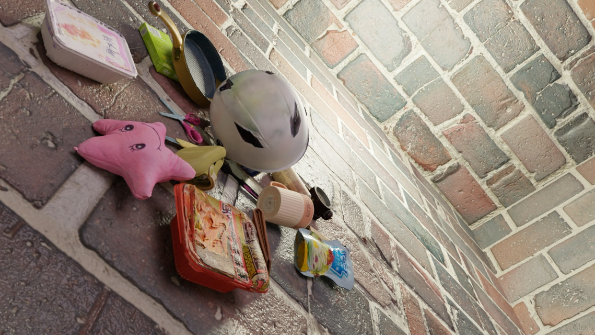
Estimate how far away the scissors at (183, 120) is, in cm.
105.1
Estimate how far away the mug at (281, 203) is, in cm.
107.9
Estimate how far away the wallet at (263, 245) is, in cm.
88.6
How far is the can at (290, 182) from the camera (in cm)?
122.7
